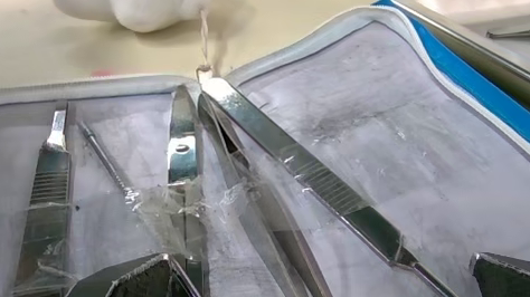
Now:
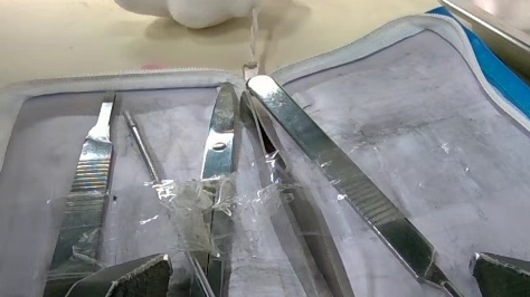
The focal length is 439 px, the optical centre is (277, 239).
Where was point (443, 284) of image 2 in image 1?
[414, 265]
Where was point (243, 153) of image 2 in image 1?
[205, 156]
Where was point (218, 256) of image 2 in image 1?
[191, 259]
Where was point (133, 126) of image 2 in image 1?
[90, 135]
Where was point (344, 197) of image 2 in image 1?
[309, 190]
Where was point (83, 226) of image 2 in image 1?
[46, 238]
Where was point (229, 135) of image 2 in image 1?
[191, 138]
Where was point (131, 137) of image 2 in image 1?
[89, 147]
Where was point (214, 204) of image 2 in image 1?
[181, 208]
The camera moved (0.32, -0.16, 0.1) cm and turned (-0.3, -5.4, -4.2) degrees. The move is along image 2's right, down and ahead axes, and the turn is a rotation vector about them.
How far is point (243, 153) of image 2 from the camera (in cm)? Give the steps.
In image 1: (205, 156)
Lens distortion: small
Without the rotation = (205, 156) rotated by (0.3, 5.4, 4.2) degrees = (253, 151)
Parallax in x = 253 - 243 = 10 px
Pixels from centre = 253 - 277 = -24 px
Depth = (focal length × move right - pixels from centre × move ahead) / parallax = (439 × 0.32 - (-24) × 0.1) / 10 = (140.48 - (-2.4)) / 10 = 142.88 / 10 = 14.3 cm
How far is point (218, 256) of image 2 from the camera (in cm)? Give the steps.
In image 1: (191, 259)
Lens distortion: small
Without the rotation = (191, 259) rotated by (0.3, 5.4, 4.2) degrees = (232, 252)
Parallax in x = 232 - 218 = 14 px
Pixels from centre = 232 - 277 = -45 px
Depth = (focal length × move right - pixels from centre × move ahead) / parallax = (439 × 0.32 - (-45) × 0.1) / 14 = (140.48 - (-4.5)) / 14 = 144.98 / 14 = 10.4 cm
